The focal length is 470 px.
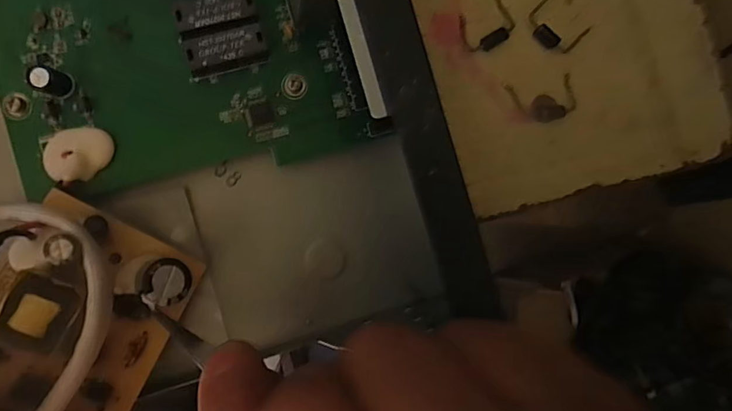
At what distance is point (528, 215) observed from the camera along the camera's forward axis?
2.245 feet

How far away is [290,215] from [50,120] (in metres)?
0.08

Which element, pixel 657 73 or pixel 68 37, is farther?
pixel 657 73

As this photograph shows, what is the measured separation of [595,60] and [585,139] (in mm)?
30

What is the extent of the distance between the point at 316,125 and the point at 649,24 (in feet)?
0.43

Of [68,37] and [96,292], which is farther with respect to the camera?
[68,37]

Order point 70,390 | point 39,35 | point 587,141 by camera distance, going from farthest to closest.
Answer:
point 587,141
point 39,35
point 70,390

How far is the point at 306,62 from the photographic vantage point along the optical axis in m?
0.15

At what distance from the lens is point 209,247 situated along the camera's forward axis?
157 millimetres

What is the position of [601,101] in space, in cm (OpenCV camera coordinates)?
(8.6, -3.8, 17.9)

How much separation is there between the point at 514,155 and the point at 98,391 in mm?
156

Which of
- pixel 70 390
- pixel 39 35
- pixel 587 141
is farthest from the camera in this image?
pixel 587 141

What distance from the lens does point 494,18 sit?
17.2 cm

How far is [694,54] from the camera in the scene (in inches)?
7.20

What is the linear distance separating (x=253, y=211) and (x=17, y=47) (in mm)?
90

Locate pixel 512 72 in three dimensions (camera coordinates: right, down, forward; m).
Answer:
(0.053, -0.049, 0.175)

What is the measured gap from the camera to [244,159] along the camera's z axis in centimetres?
15.8

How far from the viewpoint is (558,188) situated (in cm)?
17.6

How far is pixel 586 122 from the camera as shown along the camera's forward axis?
17.8cm

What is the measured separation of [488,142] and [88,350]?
142 mm

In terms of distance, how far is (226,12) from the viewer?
142 millimetres

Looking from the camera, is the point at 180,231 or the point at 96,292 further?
the point at 180,231

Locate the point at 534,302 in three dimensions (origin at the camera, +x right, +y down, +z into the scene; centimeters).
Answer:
(27.0, 15.7, 79.1)
